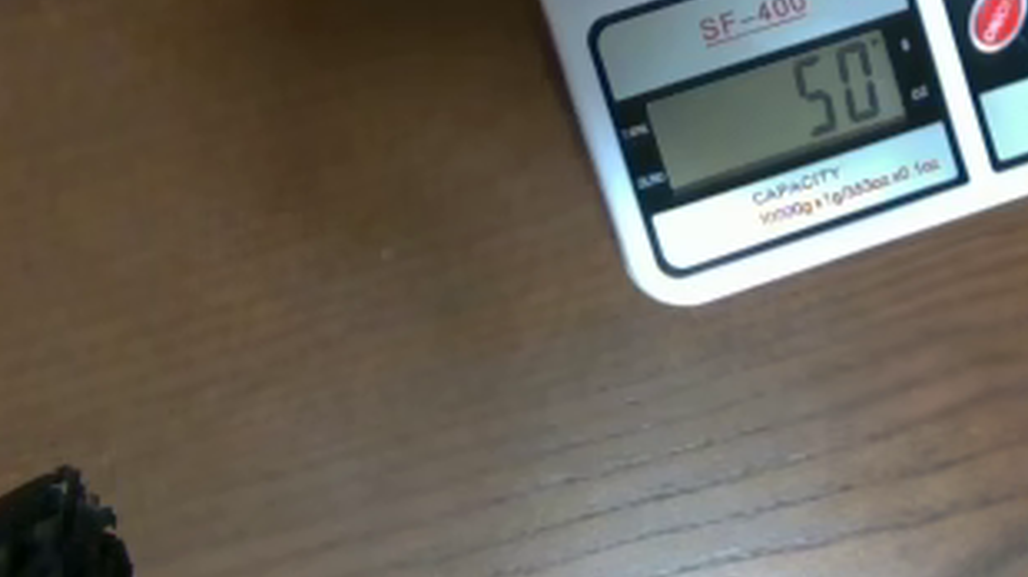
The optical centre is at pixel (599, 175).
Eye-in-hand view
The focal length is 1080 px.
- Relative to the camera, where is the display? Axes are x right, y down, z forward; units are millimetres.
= (43, -15, 221)
